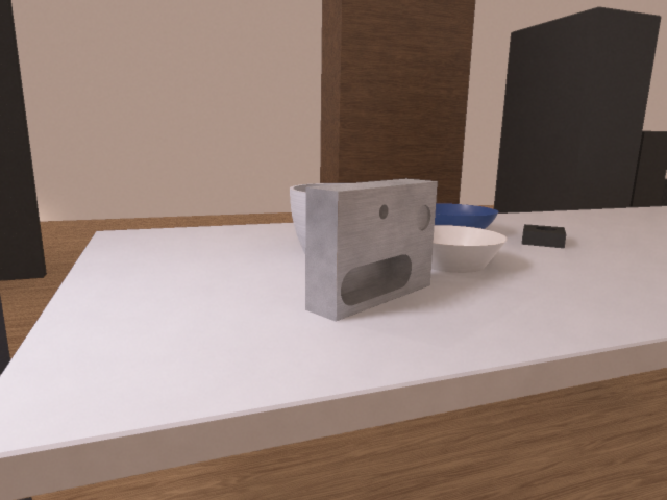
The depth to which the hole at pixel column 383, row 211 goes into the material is 6 millimetres.
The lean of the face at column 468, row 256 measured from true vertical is 32°.
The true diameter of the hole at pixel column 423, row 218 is 27 millimetres.
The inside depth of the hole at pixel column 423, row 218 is 3 millimetres.
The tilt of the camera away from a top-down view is 76°.
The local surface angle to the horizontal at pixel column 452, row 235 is 58°.
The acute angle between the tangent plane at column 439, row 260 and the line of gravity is 32°.
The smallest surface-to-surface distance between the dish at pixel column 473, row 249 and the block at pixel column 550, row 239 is 128 millimetres.
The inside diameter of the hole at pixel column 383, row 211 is 14 millimetres.
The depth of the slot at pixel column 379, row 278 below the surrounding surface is 29 millimetres.
